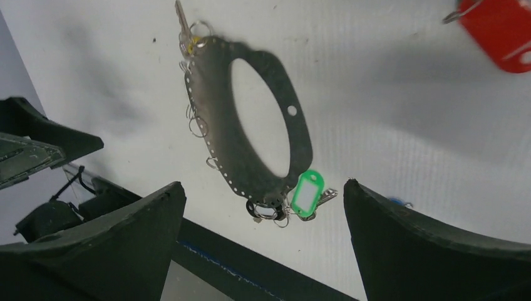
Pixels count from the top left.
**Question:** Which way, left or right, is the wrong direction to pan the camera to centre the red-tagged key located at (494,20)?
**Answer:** Left.

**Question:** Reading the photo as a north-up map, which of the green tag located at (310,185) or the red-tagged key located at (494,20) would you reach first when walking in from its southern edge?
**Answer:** The green tag.

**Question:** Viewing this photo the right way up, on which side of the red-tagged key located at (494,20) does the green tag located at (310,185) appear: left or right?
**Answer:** Left.

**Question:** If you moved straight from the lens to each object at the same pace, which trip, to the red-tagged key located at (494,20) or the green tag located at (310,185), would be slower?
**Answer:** The green tag.

